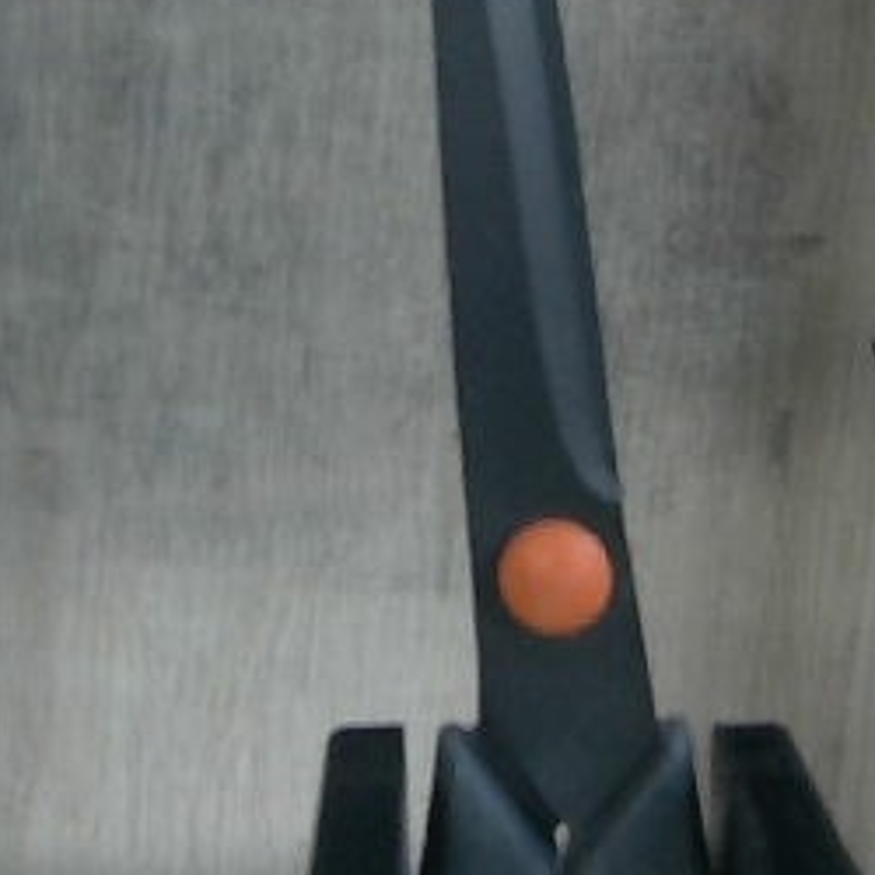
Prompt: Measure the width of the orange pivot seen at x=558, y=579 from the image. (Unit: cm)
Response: Around 1.0 cm.

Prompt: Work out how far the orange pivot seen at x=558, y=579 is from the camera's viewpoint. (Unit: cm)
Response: Around 14.2 cm.

